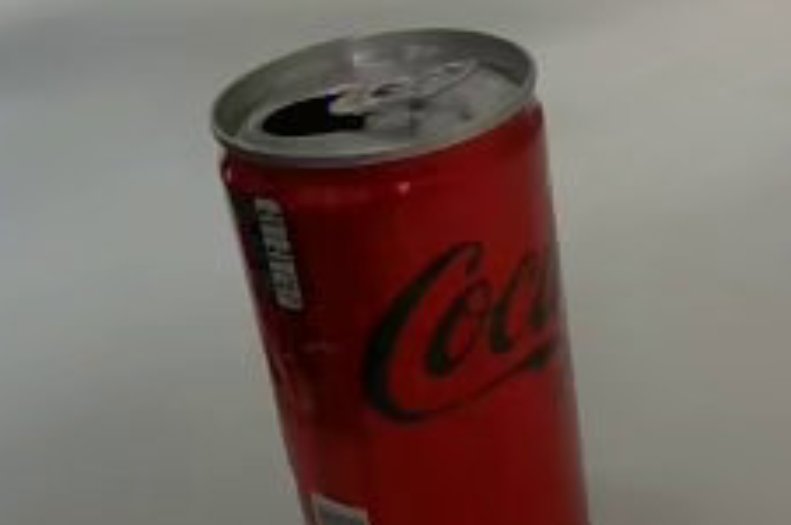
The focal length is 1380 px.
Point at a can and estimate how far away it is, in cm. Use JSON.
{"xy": [397, 236], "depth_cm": 20.1}
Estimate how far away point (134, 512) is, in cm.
29.3
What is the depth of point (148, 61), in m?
0.560
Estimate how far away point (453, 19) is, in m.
0.563
